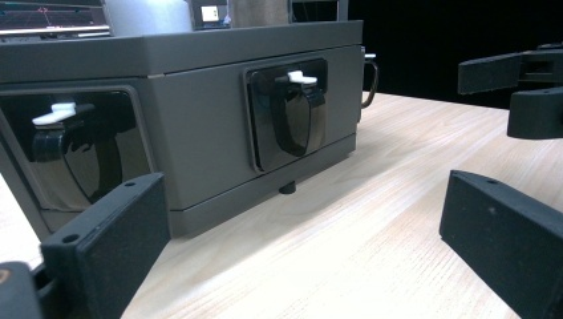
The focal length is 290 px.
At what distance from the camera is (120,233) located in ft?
0.21

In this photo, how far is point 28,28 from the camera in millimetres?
1535

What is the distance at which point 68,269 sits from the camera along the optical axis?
0.05 metres

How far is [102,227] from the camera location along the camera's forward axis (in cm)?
5.8

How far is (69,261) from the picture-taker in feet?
0.17

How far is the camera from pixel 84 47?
0.15m

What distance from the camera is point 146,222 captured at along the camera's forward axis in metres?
0.07
